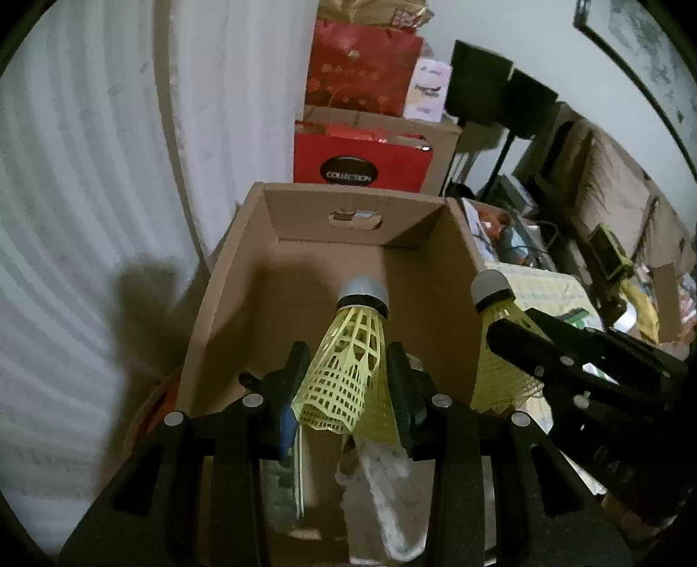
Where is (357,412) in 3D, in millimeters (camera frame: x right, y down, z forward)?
(4, 47, 94)

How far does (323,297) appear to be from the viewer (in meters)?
0.296

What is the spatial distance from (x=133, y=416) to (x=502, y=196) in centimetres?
126.2

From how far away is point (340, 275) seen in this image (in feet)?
1.041

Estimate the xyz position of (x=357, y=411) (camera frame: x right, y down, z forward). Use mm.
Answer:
(4, 47, 94)

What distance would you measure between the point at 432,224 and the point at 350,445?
263 mm

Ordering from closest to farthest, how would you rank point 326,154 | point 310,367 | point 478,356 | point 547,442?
point 547,442
point 310,367
point 478,356
point 326,154

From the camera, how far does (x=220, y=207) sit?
248 mm

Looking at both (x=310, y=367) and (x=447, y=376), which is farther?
(x=447, y=376)

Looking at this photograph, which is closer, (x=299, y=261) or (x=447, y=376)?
(x=447, y=376)

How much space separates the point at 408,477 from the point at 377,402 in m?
0.084

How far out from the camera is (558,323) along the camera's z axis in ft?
0.381

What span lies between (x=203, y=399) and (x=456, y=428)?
0.524 ft

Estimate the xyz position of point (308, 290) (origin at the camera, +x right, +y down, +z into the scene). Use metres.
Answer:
(-0.042, 0.003, 0.300)

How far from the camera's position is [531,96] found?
51.0 cm

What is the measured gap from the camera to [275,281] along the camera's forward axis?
30.4 cm

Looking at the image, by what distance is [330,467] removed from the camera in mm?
189

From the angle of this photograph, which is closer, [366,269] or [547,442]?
[547,442]

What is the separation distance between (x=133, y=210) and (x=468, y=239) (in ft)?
1.077

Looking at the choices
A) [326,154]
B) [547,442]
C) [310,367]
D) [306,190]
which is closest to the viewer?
[547,442]

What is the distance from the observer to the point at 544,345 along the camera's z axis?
0.307 feet

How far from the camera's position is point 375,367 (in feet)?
0.348

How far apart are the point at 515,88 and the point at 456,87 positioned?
0.811 ft
